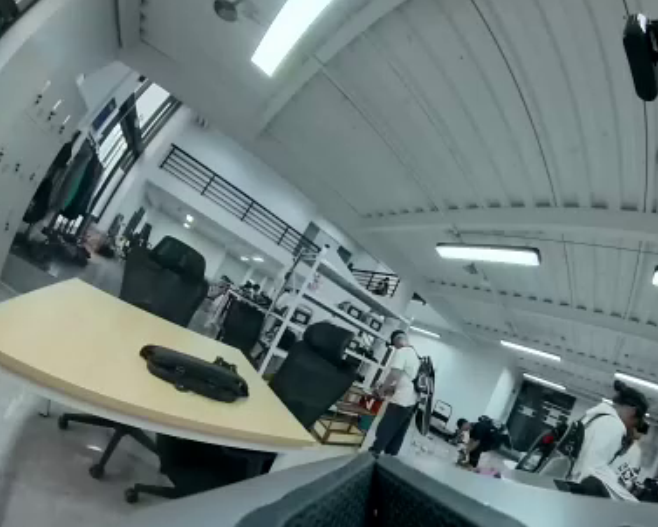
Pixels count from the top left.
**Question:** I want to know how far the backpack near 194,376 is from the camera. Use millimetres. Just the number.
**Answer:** 698

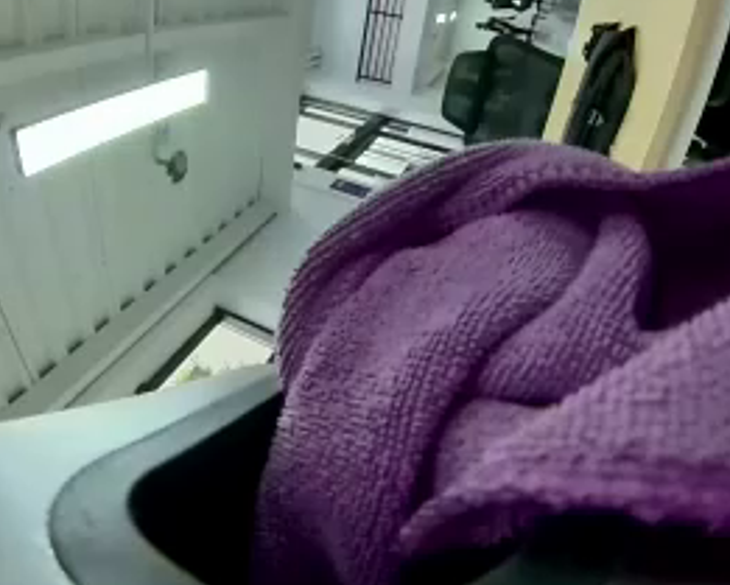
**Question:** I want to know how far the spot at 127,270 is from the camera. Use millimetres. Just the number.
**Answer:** 2722

